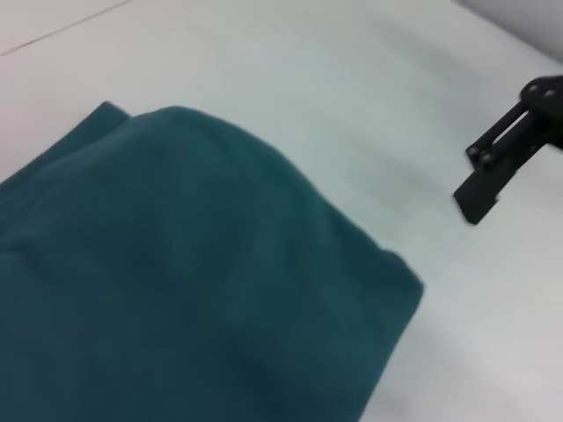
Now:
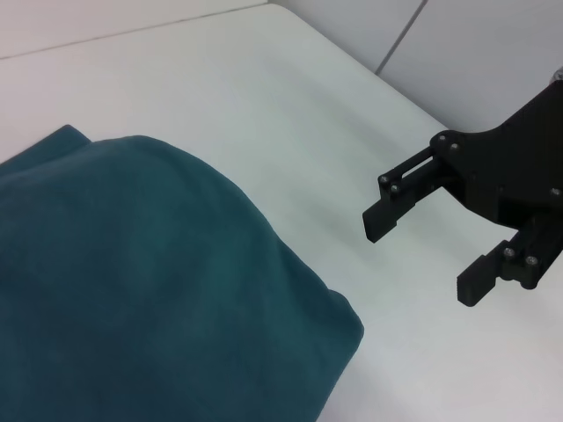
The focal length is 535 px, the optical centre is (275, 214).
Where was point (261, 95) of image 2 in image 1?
[305, 39]
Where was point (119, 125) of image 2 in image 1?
[159, 94]
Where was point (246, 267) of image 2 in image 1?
[293, 238]
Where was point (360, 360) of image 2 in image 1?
[423, 317]
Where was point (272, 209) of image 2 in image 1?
[322, 165]
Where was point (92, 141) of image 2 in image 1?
[131, 116]
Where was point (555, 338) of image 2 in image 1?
out of view
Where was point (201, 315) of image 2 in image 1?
[248, 292]
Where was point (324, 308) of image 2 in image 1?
[378, 271]
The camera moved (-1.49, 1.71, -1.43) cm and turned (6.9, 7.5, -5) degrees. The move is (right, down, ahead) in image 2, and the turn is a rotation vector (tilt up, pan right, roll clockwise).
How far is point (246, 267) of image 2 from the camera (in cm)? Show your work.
In image 1: (293, 238)
Lens distortion: small
Corrected for the turn = (293, 238) rotated by (-6.9, -7.5, 5) degrees = (218, 302)
Shift in y = 302 − 267 = 35 px
Pixels from centre = 302 − 214 = 88 px
Depth = (focal length × move down − pixels from centre × move ahead) ÷ shift = (535 × 1.71 − 88 × (-1.43)) ÷ 35 = (914.85 − (-125.84)) ÷ 35 = 1040.69 ÷ 35 = 29.7 cm
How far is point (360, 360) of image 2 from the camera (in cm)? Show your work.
In image 1: (423, 317)
Lens distortion: small
Corrected for the turn = (423, 317) rotated by (-6.9, -7.5, 5) degrees = (341, 392)
Shift in y = 392 − 360 = 32 px
Pixels from centre = 392 − 214 = 178 px
Depth = (focal length × move down − pixels from centre × move ahead) ÷ shift = (535 × 1.71 − 178 × (-1.43)) ÷ 32 = (914.85 − (-254.54)) ÷ 32 = 1169.39 ÷ 32 = 36.5 cm
